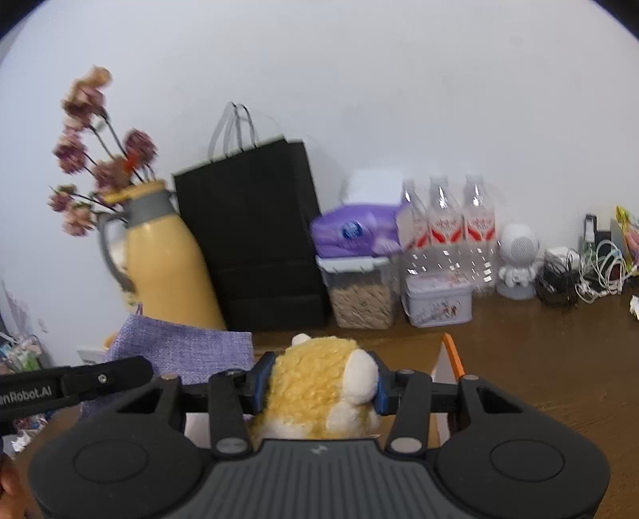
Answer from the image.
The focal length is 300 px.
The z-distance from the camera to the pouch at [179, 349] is 0.19 m.
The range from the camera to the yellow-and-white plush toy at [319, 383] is 0.10 m.
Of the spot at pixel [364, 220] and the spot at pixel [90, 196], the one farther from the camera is the spot at pixel [90, 196].
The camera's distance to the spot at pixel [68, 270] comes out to 0.84 m.
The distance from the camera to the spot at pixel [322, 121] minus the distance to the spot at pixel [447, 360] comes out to 0.22 m.
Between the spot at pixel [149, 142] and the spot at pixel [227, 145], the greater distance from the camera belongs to the spot at pixel [227, 145].
